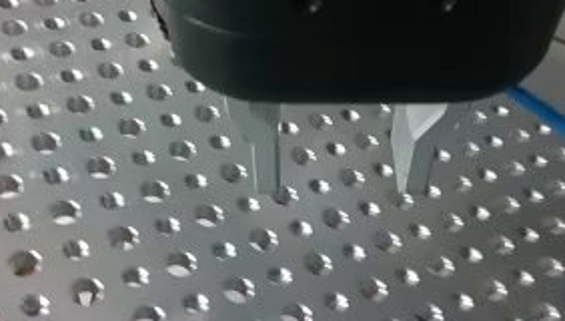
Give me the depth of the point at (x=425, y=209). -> 0.225 m, roughly.
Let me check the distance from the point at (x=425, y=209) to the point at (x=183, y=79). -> Roughly 0.105 m.
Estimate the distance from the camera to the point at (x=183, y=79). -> Maybe 0.236 m.
